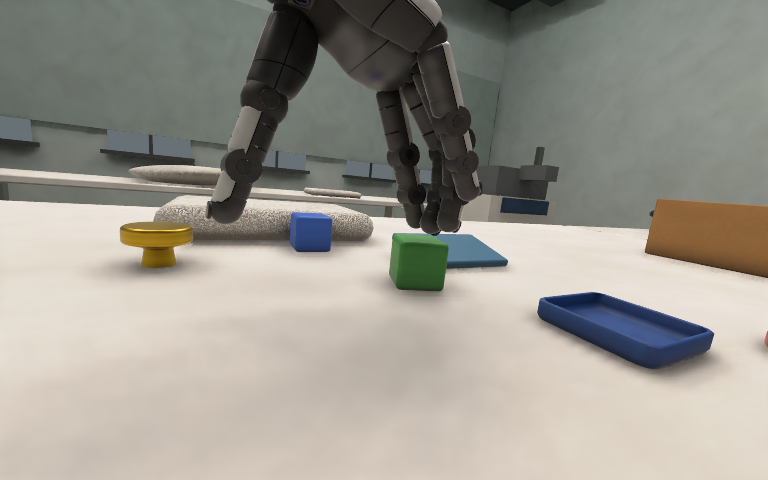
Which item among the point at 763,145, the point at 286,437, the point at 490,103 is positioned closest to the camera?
the point at 286,437

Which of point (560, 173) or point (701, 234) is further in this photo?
point (560, 173)

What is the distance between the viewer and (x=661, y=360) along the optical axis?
20.2 centimetres

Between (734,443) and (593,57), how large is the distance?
6433 mm

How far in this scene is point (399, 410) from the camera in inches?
5.78

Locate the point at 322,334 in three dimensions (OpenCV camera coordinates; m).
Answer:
(-0.041, 0.063, 0.211)

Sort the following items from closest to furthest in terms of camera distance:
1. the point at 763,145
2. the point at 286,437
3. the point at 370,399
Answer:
1. the point at 286,437
2. the point at 370,399
3. the point at 763,145

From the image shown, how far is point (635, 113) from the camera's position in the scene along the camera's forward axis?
14.567ft

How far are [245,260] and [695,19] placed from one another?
5.956m

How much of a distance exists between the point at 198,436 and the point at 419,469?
85 millimetres

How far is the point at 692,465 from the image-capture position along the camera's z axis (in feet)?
0.431

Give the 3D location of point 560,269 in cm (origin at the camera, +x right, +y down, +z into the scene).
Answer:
(27.0, 4.5, 48.5)

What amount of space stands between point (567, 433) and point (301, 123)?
5.374m

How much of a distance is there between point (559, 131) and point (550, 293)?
20.114 feet

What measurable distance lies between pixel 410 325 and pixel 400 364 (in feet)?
0.180

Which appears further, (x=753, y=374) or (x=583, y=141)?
(x=583, y=141)

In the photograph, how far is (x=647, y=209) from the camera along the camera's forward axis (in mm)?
4306

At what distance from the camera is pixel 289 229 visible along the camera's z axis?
1.569ft

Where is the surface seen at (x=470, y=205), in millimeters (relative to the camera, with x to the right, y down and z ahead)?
(836, -333, 3069)

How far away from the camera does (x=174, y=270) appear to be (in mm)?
310

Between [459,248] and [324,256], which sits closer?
[324,256]

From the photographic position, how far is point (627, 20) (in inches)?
178.63

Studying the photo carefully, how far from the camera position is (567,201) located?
5310 mm
